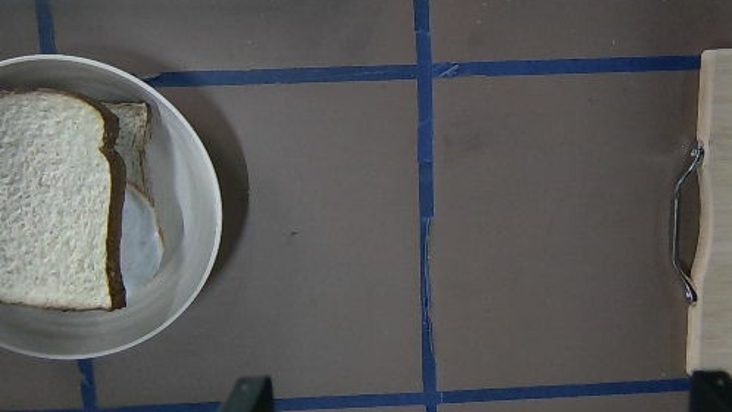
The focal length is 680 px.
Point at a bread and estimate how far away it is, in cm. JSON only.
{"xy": [38, 172], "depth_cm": 43.5}
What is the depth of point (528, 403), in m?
0.502
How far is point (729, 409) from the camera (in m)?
0.126
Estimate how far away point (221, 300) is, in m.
0.478
